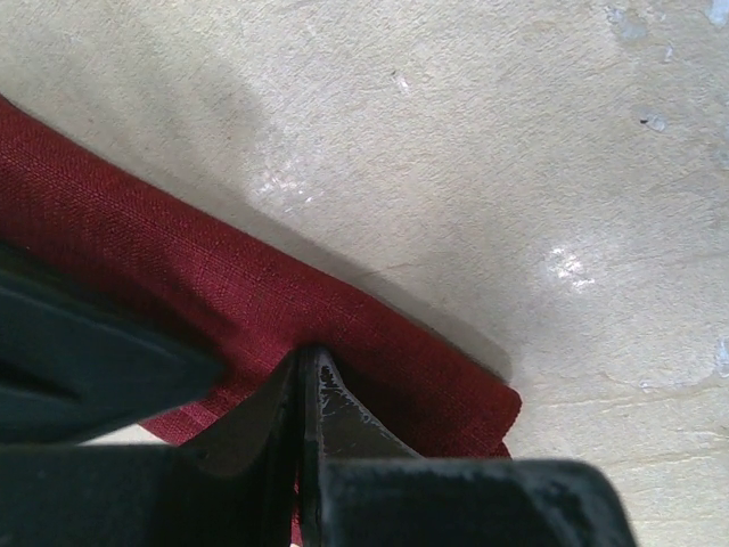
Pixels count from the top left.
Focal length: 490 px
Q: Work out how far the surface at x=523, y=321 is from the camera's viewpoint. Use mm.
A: Looks like 139 mm.
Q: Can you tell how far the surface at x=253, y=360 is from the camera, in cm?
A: 14.9 cm from the camera.
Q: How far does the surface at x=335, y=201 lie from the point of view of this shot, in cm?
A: Close to 13.7 cm.
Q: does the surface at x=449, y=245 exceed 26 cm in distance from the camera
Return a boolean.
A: false
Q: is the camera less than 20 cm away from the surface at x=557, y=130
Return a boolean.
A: true
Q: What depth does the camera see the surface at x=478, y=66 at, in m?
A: The camera is 0.117 m from the surface at x=478, y=66.
